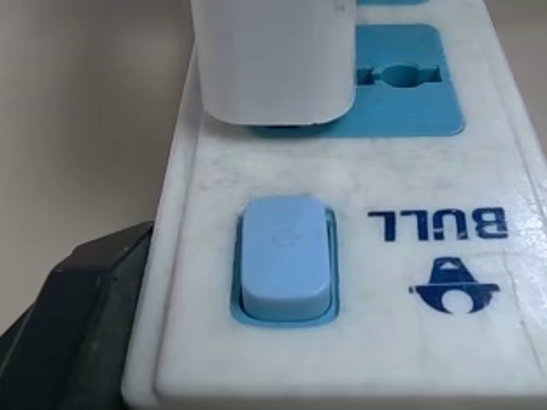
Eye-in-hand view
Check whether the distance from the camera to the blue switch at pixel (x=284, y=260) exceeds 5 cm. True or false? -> True
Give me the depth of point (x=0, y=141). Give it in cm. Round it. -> Approx. 15 cm
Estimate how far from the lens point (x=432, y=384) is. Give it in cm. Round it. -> Approx. 7 cm
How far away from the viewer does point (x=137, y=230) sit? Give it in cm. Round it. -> Approx. 10 cm
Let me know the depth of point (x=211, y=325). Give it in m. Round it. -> Approx. 0.08 m
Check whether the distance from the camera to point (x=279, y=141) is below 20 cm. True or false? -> True
